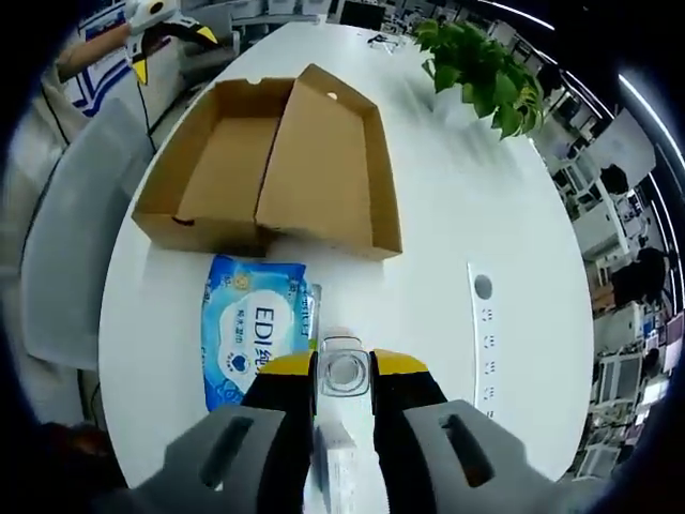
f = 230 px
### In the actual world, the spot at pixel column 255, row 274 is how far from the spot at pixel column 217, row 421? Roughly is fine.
18 centimetres

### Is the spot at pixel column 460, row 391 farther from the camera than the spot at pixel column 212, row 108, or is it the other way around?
The spot at pixel column 212, row 108

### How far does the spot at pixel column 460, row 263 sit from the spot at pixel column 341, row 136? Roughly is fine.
27 centimetres

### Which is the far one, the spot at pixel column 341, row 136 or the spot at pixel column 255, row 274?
The spot at pixel column 341, row 136

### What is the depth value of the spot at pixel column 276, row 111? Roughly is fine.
35 centimetres

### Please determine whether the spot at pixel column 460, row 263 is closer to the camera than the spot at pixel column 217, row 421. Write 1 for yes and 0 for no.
0

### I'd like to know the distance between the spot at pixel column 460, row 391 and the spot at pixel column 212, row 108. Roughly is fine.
60 centimetres

